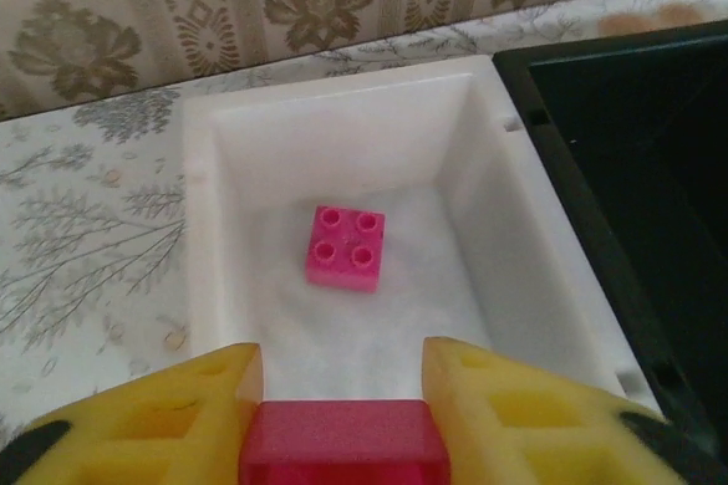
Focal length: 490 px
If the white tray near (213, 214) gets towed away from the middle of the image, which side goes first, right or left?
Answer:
Left.
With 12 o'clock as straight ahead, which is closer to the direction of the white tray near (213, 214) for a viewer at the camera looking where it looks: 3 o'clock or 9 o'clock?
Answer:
9 o'clock.
